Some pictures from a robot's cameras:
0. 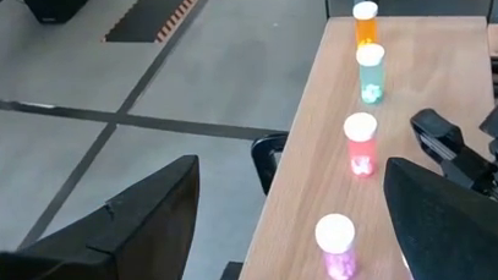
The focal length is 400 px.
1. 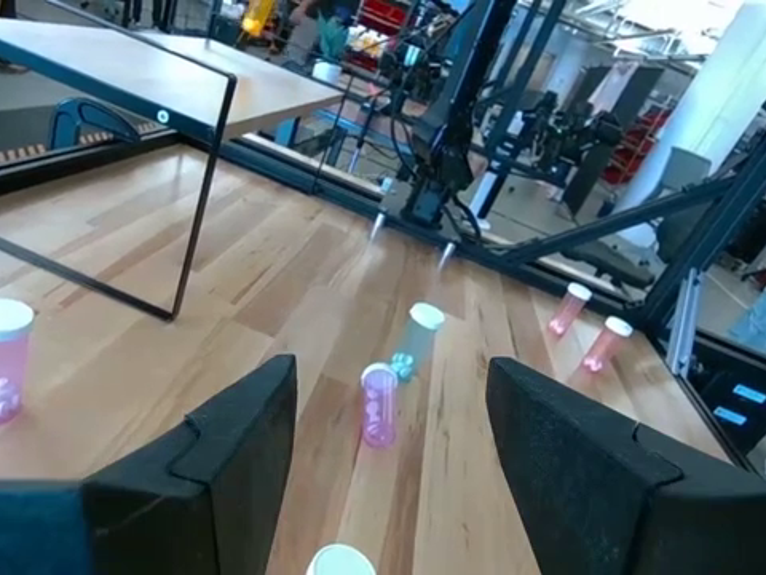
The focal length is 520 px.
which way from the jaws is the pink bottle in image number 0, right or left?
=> right
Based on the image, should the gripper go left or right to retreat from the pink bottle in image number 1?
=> right
